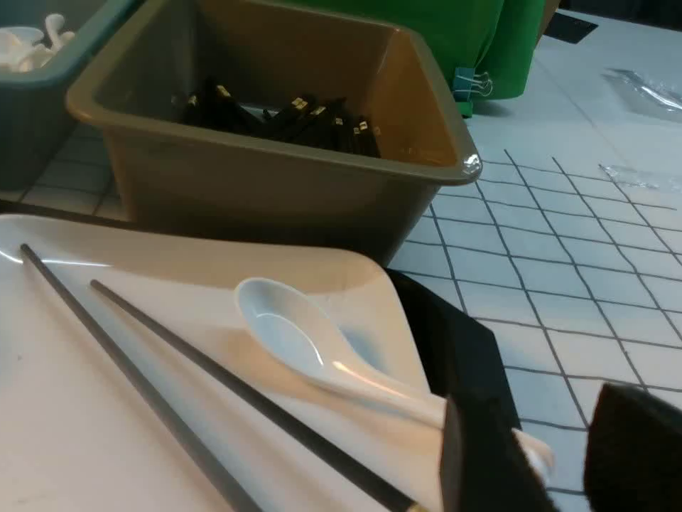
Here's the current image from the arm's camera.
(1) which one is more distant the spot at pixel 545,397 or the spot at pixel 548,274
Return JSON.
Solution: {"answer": "spot at pixel 548,274"}
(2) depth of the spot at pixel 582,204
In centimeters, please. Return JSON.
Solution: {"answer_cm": 55.1}
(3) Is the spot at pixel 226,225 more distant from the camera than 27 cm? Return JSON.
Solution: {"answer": true}
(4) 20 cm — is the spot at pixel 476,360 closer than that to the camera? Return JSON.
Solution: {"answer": false}
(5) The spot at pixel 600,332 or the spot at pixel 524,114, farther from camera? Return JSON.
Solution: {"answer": "spot at pixel 524,114"}
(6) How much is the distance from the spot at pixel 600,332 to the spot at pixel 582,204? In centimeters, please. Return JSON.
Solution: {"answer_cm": 17.3}
